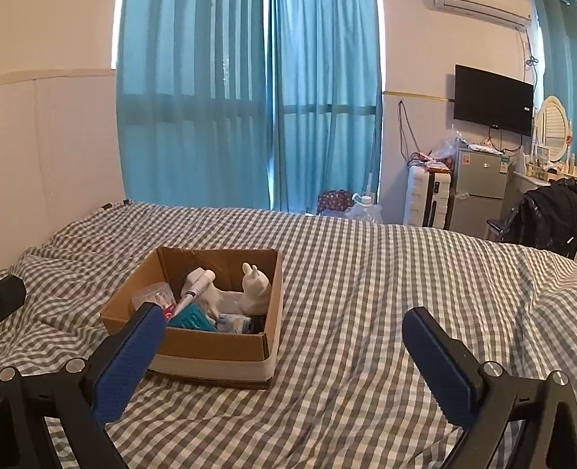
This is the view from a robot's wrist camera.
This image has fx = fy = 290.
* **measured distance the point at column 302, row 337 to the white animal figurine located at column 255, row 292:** 10.8 centimeters
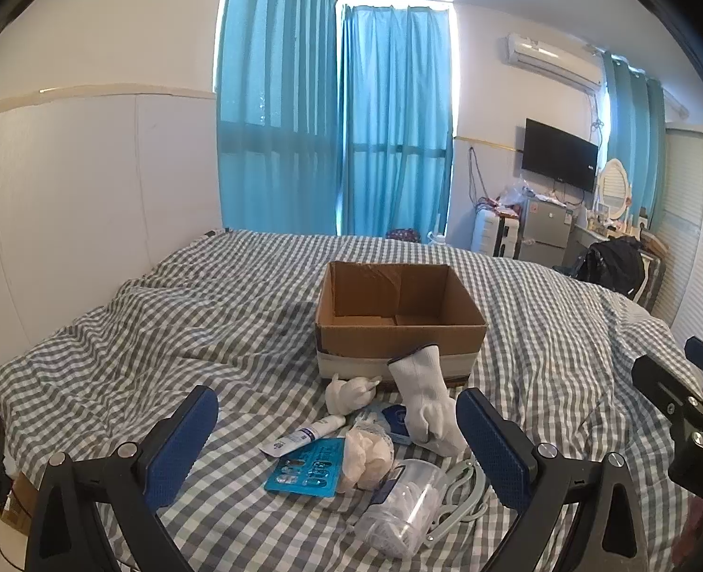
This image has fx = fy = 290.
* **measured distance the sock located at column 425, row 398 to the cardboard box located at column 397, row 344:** 7.5 centimeters
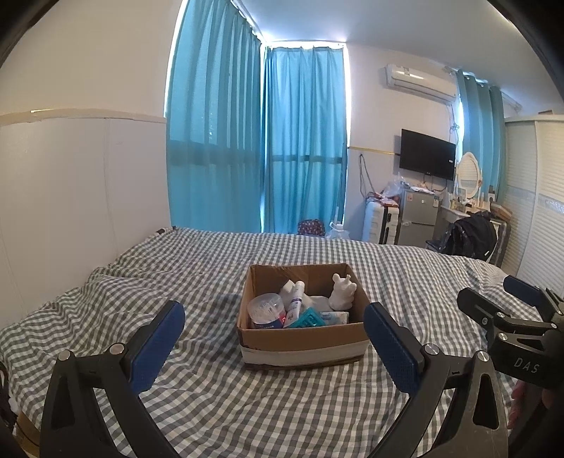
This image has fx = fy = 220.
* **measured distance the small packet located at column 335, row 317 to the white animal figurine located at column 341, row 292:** 5.1 centimeters
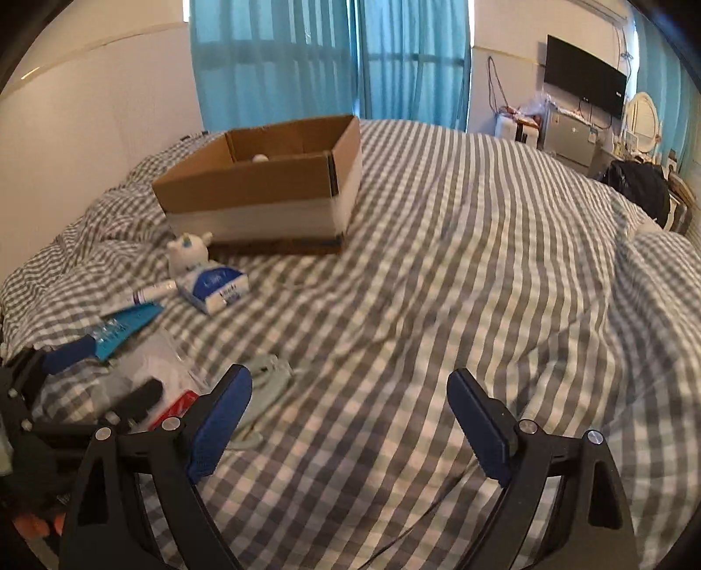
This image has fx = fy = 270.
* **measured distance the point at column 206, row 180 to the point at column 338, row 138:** 20.3 centimeters
